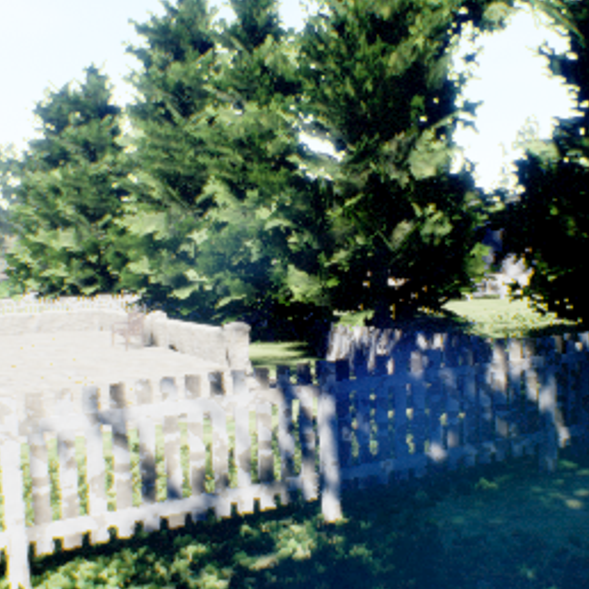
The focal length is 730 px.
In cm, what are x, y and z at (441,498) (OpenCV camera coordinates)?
(141, 197, 694)

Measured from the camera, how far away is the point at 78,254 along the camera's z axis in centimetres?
3554

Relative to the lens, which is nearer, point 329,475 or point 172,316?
point 329,475

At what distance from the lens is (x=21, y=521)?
17.5 ft

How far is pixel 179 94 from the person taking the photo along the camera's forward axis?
2561 cm

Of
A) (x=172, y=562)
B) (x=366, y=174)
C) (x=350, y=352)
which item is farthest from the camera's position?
(x=366, y=174)

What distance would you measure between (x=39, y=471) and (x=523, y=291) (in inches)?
323

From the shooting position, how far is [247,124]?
21.0m

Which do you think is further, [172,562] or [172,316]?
[172,316]

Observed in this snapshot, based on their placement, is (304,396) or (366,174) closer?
(304,396)

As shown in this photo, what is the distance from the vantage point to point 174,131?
24341 millimetres

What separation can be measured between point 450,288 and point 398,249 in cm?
142

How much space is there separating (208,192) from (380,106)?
10345 mm

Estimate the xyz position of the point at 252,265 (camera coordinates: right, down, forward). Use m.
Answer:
(-1.31, -0.85, 22.67)

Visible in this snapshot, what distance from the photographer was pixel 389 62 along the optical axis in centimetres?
1580

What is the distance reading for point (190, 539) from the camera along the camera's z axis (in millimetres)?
6124

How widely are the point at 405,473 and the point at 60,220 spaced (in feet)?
132

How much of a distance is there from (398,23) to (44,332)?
19141 millimetres

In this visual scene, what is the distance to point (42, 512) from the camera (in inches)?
216

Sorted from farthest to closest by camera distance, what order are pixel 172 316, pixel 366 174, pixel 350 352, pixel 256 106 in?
pixel 172 316
pixel 256 106
pixel 366 174
pixel 350 352

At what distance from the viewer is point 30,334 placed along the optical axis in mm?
28556

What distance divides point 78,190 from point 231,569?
107 feet

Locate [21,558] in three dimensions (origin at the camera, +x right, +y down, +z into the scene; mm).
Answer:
(-2014, 1952, 5338)
